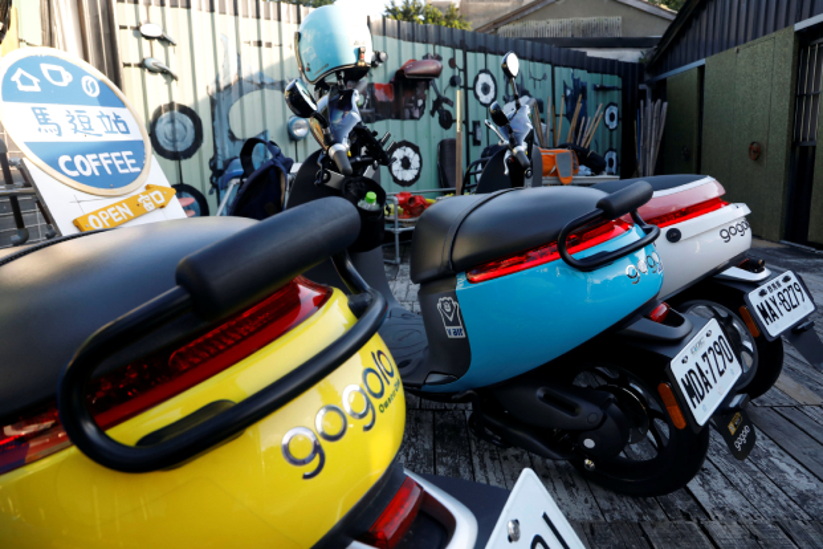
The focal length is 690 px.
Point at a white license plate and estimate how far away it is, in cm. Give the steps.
Position in the image: (707, 371)
Opposite edges: (697, 423), (714, 320)
Size in pixels = √((714 − 697)² + (423 − 320)²) = 104 px
Real size ≈ 17.5 cm
Distance from the camera = focal length × real size / size in pixels = 690 × 17.5 / 104 = 116.1 cm
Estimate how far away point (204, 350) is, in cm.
63.7
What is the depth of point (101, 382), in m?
0.598
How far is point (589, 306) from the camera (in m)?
1.128
